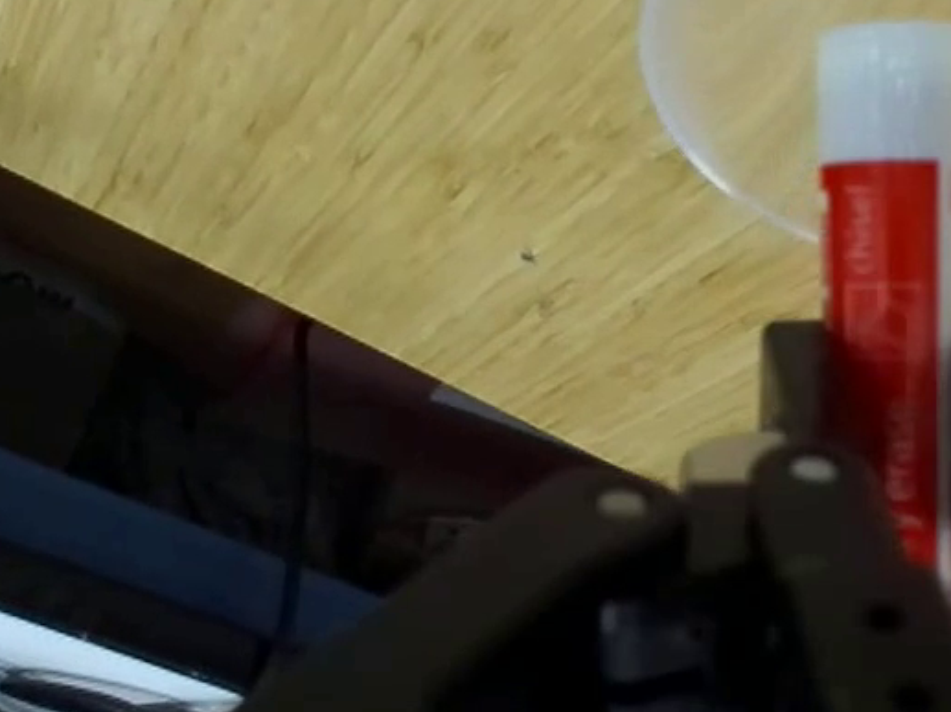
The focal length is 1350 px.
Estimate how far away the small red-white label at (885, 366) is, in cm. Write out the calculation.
Physical size ≈ 1.3 cm
Edge pixels: (832, 367), (944, 366)
Size in pixels = √((944 − 832)² + (367 − 366)²) = 112 px
Distance = focal length × physical size / size in pixels = 1350 × 1.3 / 112 = 15.7 cm
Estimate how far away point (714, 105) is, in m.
0.19
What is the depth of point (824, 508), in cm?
12.0
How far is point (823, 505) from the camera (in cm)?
12.1
